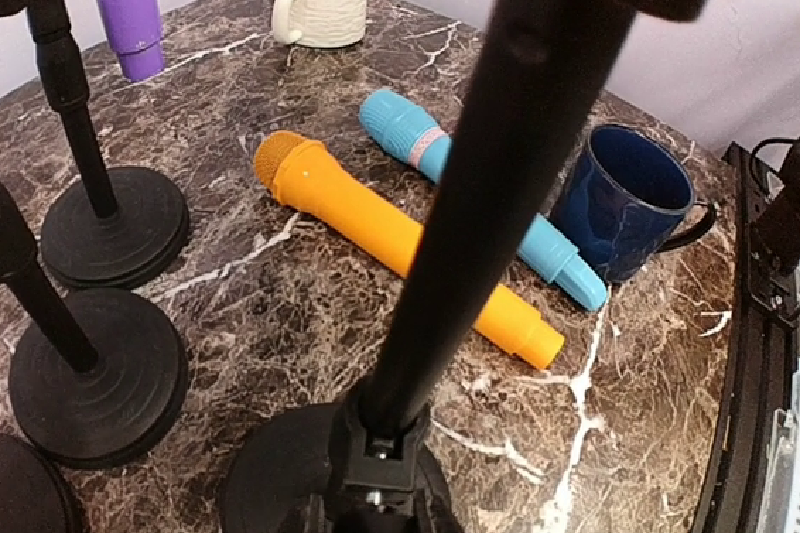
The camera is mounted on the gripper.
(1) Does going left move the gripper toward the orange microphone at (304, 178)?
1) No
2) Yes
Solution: 2
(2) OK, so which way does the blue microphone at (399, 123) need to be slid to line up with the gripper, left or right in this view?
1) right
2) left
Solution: 2
